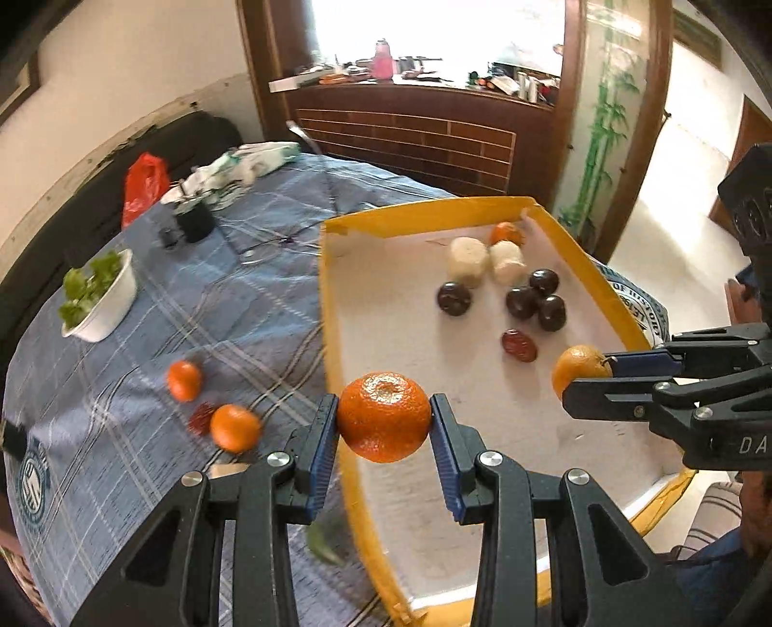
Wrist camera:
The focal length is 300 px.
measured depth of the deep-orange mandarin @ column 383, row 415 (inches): 4
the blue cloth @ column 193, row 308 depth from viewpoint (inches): 11
